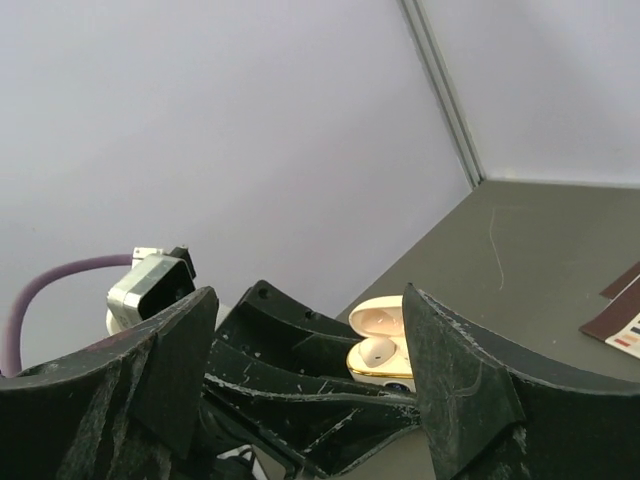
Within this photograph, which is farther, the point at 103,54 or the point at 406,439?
the point at 103,54

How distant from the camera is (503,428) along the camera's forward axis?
0.233 feet

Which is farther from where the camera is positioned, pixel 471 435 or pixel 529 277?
pixel 529 277

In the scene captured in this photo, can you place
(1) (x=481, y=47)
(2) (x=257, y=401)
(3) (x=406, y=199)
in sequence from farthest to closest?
(3) (x=406, y=199) → (1) (x=481, y=47) → (2) (x=257, y=401)

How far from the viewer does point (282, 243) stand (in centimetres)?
72.6

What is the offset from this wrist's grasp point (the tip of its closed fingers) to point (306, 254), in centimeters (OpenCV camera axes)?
(-2.2, 0.2, 60.4)

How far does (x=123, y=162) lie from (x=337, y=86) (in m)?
0.39

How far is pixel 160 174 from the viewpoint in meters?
0.61

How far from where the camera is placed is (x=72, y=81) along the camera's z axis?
535 mm

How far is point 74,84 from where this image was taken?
0.54m

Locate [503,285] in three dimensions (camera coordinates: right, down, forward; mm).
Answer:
(282, 65, 599)

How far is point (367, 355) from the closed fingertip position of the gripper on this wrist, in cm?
6.1

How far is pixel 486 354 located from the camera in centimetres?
8.5

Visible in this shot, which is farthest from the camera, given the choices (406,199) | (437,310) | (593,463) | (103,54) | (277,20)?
(406,199)

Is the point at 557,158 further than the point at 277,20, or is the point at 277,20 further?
the point at 557,158

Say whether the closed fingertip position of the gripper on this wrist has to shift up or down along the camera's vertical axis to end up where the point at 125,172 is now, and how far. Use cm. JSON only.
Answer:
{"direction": "up", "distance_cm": 12.6}

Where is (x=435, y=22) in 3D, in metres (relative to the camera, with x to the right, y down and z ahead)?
(0.225, -0.428, 0.753)

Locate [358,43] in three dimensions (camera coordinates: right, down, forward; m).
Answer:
(0.072, -0.371, 0.724)

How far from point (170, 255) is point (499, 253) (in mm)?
579

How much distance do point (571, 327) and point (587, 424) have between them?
0.52 metres

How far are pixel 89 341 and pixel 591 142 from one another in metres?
0.89

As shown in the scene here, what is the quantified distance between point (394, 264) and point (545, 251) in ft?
0.90

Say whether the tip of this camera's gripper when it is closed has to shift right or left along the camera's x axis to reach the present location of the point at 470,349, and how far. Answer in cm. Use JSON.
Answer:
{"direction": "right", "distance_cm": 3.8}

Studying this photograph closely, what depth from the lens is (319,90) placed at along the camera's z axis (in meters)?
0.70

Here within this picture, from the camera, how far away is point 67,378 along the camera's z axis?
6.7cm

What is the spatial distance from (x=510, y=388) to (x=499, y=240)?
2.230 ft

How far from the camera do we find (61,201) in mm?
555
